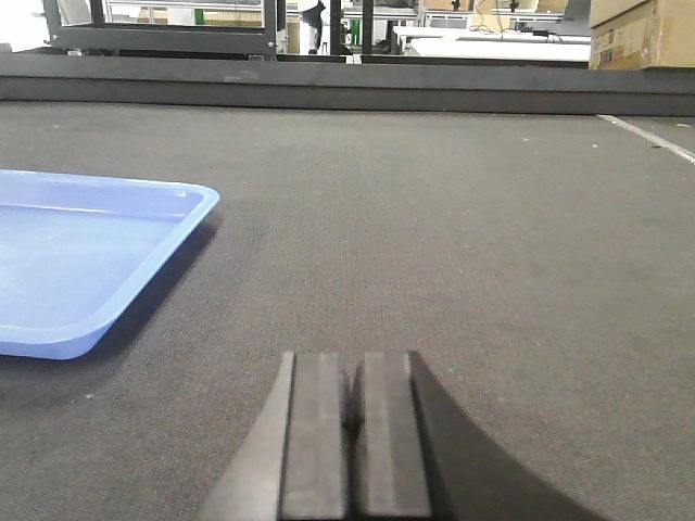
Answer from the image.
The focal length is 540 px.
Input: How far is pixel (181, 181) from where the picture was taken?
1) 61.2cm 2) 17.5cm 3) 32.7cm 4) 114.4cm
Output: 1
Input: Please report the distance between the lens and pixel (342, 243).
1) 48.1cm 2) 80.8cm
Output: 1
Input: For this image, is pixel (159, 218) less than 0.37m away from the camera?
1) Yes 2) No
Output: 2
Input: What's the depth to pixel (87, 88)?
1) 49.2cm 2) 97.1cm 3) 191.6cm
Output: 2
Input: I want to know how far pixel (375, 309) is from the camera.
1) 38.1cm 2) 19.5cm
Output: 1
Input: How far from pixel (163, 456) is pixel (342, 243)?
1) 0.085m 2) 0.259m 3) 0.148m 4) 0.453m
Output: 2
